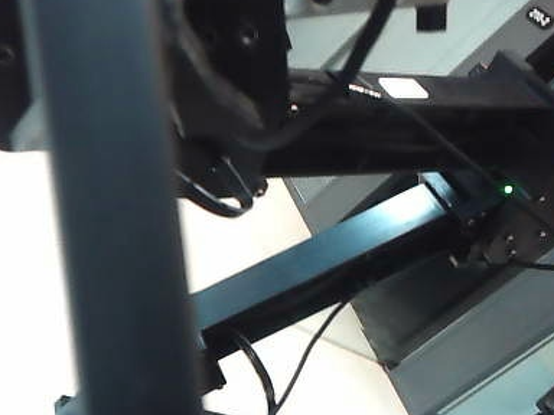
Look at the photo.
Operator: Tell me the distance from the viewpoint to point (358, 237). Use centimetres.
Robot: 42.4 cm
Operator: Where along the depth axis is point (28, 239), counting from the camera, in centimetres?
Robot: 191.7 cm
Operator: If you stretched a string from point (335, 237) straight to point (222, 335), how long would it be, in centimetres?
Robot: 10.1 cm
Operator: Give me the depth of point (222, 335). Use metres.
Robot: 0.440 m
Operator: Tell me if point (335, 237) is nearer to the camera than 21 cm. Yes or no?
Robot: no
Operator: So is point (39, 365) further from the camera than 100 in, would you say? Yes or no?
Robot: no
